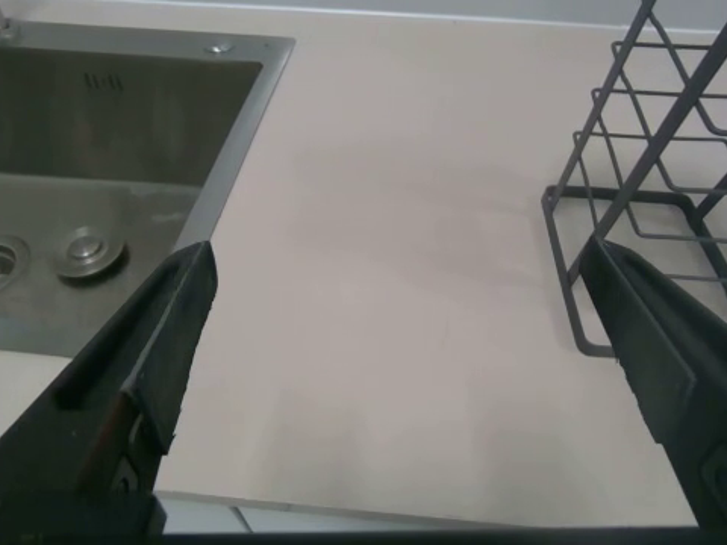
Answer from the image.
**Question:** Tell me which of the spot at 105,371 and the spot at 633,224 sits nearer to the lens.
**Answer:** The spot at 105,371.

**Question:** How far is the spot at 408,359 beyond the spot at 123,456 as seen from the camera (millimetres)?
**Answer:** 239 mm.

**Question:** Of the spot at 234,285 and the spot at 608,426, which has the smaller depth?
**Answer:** The spot at 608,426.

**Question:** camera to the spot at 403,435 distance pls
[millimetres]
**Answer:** 286 mm.

